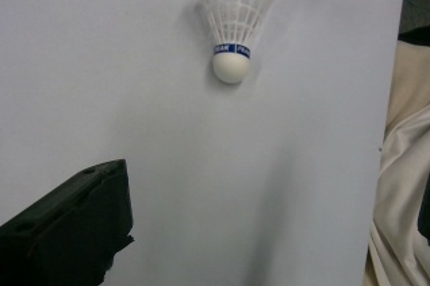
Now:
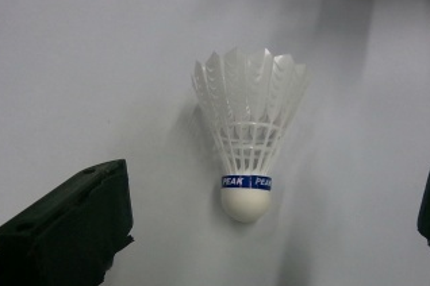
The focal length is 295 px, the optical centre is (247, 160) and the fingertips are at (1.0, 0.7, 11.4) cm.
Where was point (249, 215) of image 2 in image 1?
[232, 73]
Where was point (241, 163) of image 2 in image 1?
[228, 35]
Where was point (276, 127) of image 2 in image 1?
[254, 9]
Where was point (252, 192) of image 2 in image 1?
[236, 56]
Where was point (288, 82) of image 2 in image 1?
out of view
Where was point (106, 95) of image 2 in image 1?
out of view
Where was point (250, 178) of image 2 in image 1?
[235, 46]
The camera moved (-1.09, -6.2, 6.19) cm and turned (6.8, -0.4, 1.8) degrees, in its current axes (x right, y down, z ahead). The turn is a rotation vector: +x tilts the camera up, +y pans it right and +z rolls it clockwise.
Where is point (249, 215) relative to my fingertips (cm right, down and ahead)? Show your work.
Same point in image 1: (232, 73)
Lens distortion: small
Corrected for the turn = (232, 73) rotated by (-6.8, 0.4, -1.8) degrees = (232, 110)
Parallax in y = 110 - 215 = -105 px
Pixels from centre = 110 - 160 = -50 px
Depth = (focal length * move down - pixels from centre * move ahead) / parallax = (295 * (-6.2) - (-50) * 6.19) / (-105) = (-1829 - (-309.5)) / (-105) = -1519.5 / (-105) = 14.5 cm
Right of the camera = (x - centre x) * depth / focal length = (249 - 247) * 14.5 / 295 = 0.1 cm
Down from the camera = (y - centre y) * depth / focal length = (215 - 160) * 14.5 / 295 = 2.7 cm
Offset = (right, down, depth) - fingertips = (0.1, 2.7, 14.5) - (1.0, 0.7, 11.4) = (-0.9, 2.0, 3.1) cm
Between the fingers? no
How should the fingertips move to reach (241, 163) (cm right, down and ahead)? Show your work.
Same point in image 1: (228, 35)
Lens distortion: small
Corrected for the turn = (228, 35) rotated by (-6.8, 0.4, -1.8) degrees = (228, 75)
Parallax in y = 75 - 163 = -88 px
Pixels from centre = 75 - 160 = -85 px
Depth = (focal length * move down - pixels from centre * move ahead) / parallax = (295 * (-6.2) - (-85) * 6.19) / (-88) = (-1829 - (-526.15)) / (-88) = -1302.85 / (-88) = 14.8 cm
Right of the camera = (x - centre x) * depth / focal length = (241 - 247) * 14.8 / 295 = -0.3 cm
Down from the camera = (y - centre y) * depth / focal length = (163 - 160) * 14.8 / 295 = 0.2 cm
Offset = (right, down, depth) - fingertips = (-0.3, 0.2, 14.8) - (1.0, 0.7, 11.4) = (-1.3, -0.5, 3.4) cm
Between the fingers? no
